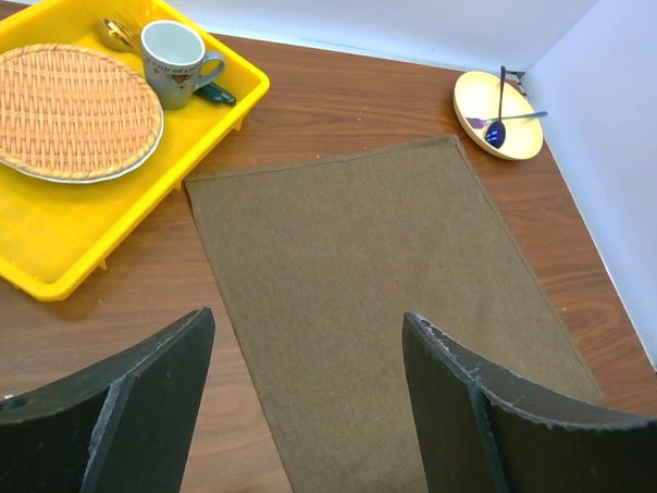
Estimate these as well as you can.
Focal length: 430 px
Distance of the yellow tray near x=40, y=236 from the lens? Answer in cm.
42.4 cm
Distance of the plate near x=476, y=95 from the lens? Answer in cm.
80.2 cm
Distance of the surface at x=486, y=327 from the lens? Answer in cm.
59.6 cm
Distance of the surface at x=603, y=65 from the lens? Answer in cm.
80.3 cm
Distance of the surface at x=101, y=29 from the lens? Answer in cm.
54.1 cm
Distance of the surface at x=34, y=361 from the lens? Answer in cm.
38.4 cm
